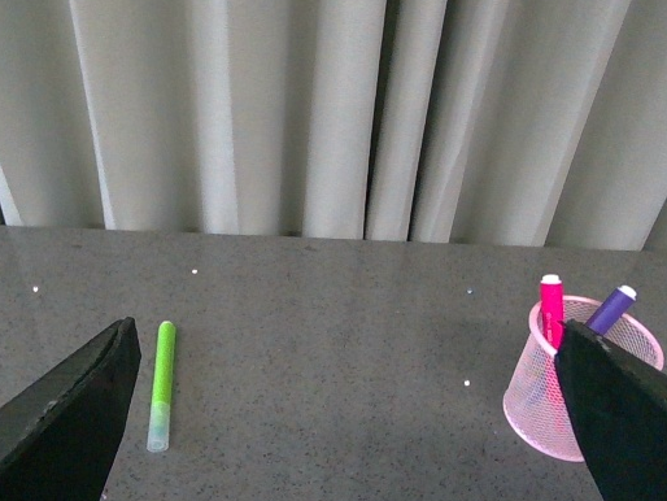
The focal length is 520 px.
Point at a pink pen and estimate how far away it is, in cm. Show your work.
Position in the image: (550, 283)
Edges: (550, 274), (554, 346)
Size in pixels = sqrt((554 - 550)**2 + (346 - 274)**2) = 72 px
Real size ~ 5.4 cm
Distance = focal length * real size / size in pixels = 520 * 5.4 / 72 = 39.0 cm
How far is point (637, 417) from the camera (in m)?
0.078
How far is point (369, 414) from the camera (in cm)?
43.0
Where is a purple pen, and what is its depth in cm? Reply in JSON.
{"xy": [623, 296], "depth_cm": 36.8}
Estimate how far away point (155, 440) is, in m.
0.394
